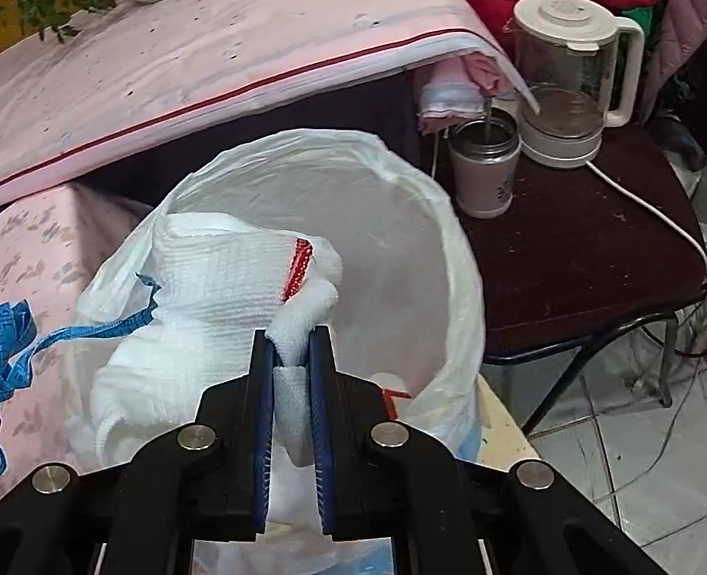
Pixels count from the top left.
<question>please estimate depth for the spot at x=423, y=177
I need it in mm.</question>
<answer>263 millimetres.</answer>
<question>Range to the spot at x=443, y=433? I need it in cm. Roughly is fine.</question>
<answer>19 centimetres.</answer>
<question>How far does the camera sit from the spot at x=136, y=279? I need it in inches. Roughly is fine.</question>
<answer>12 inches.</answer>
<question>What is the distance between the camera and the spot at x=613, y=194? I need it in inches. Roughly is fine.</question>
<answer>22 inches.</answer>
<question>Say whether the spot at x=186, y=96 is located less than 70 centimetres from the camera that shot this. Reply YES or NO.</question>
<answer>YES.</answer>
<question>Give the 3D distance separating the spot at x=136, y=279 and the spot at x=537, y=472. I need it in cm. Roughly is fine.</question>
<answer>29 centimetres.</answer>
